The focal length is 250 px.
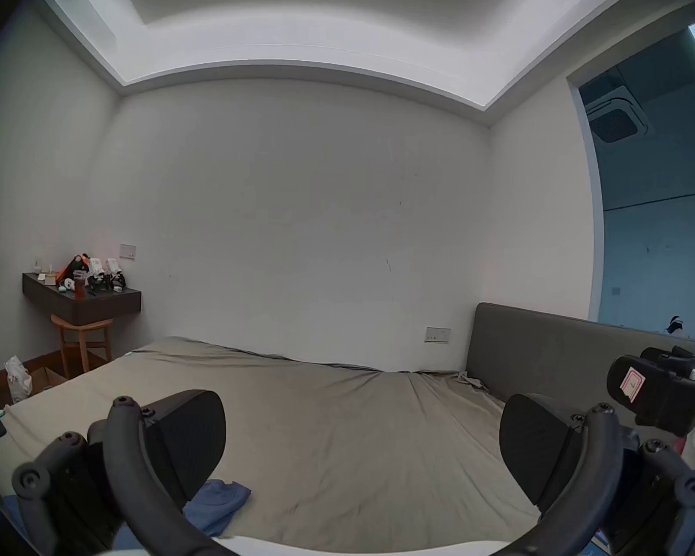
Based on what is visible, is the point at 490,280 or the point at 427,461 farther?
the point at 490,280

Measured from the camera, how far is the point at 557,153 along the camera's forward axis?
2.823 ft

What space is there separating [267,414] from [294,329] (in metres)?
0.636

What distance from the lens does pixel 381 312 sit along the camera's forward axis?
4.738 ft

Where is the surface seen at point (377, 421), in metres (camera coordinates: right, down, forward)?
(0.110, 0.567, 0.865)

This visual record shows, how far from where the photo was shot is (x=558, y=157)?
858mm

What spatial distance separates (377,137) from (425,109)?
475mm

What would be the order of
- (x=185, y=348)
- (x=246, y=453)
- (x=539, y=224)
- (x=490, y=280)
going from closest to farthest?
1. (x=246, y=453)
2. (x=539, y=224)
3. (x=185, y=348)
4. (x=490, y=280)

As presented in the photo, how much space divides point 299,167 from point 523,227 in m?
1.372

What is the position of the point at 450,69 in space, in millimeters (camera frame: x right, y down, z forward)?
(667, -1414, 1166)

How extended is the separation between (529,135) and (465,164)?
19.97 inches

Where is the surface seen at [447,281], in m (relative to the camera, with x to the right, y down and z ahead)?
(0.631, 0.024, 1.478)

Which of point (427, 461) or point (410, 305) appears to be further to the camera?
point (410, 305)

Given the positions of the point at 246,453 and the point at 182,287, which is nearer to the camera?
the point at 246,453

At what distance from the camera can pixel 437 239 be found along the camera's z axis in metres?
1.466

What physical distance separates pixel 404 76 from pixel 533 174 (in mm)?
1061

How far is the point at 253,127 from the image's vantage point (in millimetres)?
1345

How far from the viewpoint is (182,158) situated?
4.267ft

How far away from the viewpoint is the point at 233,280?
136.1cm

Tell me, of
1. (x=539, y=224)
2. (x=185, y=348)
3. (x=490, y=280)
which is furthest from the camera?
(x=490, y=280)

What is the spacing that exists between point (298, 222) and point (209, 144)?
33.46 inches

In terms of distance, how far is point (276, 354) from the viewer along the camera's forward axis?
4.565 ft

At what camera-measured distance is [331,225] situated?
140.8 centimetres
